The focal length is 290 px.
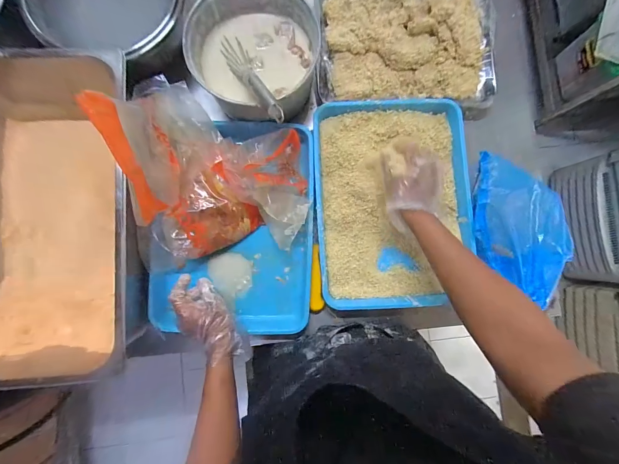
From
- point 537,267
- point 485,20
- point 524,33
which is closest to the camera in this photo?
point 537,267

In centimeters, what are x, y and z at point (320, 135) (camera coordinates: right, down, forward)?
(2.3, -19.8, 58.7)

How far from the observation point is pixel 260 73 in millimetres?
550

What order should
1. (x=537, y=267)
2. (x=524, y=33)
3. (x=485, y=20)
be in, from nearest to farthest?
(x=537, y=267), (x=485, y=20), (x=524, y=33)

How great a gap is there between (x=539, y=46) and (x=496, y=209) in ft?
4.540

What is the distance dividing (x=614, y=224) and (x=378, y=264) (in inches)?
49.72

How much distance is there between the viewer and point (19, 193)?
0.552 m

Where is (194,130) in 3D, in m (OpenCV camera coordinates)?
(-0.205, -0.182, 0.513)

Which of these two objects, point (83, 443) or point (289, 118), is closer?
point (289, 118)

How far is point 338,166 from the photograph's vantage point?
1.934 ft

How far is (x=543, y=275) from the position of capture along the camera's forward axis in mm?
544

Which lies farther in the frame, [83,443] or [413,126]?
[83,443]

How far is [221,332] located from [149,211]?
0.227m

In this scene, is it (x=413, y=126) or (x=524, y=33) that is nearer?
(x=413, y=126)

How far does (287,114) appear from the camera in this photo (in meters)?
0.599

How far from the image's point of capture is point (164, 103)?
1.745 feet

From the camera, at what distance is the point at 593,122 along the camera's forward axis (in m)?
1.206

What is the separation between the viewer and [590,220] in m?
1.243

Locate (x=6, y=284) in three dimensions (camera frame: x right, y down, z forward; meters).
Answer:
(-0.590, 0.103, 0.562)

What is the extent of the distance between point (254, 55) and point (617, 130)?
147.1cm

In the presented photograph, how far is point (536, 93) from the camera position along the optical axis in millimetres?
1432

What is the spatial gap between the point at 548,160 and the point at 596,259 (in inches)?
20.93

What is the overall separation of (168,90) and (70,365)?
67.0 cm
